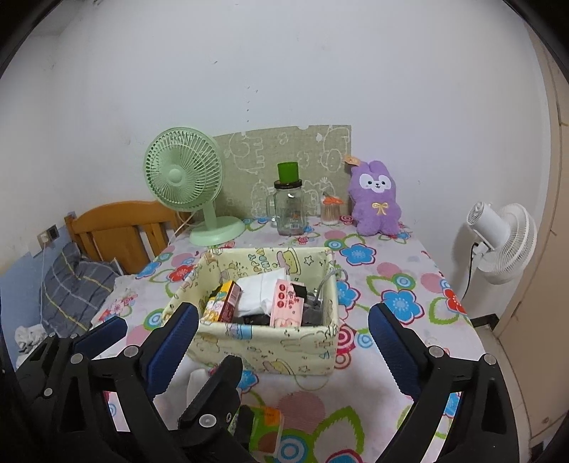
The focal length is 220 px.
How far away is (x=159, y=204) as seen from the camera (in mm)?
699

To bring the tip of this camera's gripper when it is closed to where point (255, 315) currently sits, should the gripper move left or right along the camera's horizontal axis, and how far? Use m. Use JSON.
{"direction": "left", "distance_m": 0.038}

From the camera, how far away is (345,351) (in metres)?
0.26

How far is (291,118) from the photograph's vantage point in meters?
0.56

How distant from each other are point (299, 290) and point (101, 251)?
116.0cm

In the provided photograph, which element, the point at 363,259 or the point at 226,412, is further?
the point at 363,259

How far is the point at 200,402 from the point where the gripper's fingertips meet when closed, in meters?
0.08

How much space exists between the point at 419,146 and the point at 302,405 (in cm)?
71.5

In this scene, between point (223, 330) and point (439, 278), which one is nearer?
point (223, 330)

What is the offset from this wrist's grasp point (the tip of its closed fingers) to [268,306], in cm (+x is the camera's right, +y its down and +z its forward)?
(-1.9, 4.1, 13.6)

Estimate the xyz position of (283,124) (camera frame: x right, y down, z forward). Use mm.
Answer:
(1, -348, 570)

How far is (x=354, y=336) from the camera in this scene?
0.914ft

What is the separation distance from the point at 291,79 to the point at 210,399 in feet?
2.26

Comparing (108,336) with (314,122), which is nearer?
(108,336)

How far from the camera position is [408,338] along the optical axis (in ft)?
0.24

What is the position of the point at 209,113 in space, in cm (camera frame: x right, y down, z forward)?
(-23.0, -40.7, 56.8)

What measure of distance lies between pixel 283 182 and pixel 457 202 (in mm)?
626

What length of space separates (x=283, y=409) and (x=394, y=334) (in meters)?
0.19

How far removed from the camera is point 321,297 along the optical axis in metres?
0.30

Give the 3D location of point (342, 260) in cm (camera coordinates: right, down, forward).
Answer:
(12.6, 3.4, 45.4)

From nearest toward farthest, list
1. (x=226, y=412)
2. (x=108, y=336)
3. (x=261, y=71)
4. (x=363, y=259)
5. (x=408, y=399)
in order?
(x=226, y=412) < (x=108, y=336) < (x=408, y=399) < (x=363, y=259) < (x=261, y=71)

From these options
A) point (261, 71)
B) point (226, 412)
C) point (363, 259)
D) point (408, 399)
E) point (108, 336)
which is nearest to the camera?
point (226, 412)

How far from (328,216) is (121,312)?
1.893ft

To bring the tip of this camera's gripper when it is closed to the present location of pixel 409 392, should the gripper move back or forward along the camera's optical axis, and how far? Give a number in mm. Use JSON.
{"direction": "back", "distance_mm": 70}

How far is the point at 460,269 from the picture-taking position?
0.70 m

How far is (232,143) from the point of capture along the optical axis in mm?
614

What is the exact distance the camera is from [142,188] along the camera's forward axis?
70.9cm
